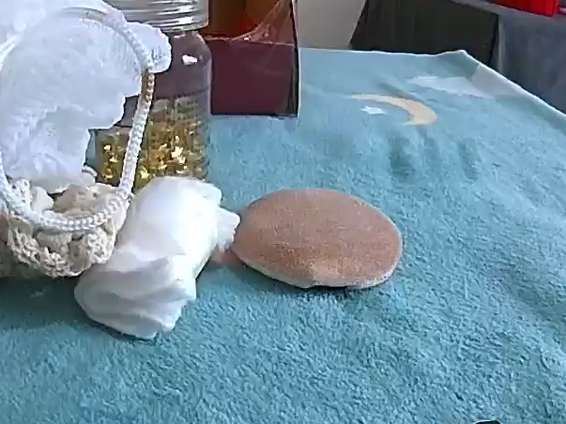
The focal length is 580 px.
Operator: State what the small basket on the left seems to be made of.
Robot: Crocheted yarn or cord.
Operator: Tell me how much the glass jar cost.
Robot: Can't tell from the photo.
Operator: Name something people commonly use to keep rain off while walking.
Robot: An umbrella.
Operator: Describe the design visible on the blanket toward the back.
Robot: The blanket has a pale yellow crescent moon with a small white star beside it.
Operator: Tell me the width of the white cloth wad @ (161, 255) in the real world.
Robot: 2.3 centimeters
